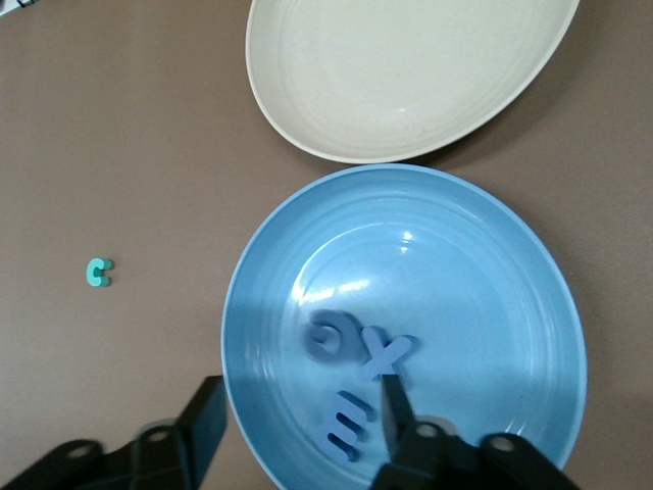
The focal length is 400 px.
The spot at (351,70) is at a depth of 265 mm.
The direct distance between the spot at (142,157) and the spot at (441,134) works out to 262 mm.
The spot at (109,428) is at a depth of 336 mm.
Relative to the camera, the spot at (418,69) sits at a depth of 245 mm.
The real-world distance between the spot at (418,69) and the spot at (351,70) is approximately 46 mm.
The spot at (142,157) and the spot at (342,303) differ in depth, and the closer of them is the spot at (342,303).
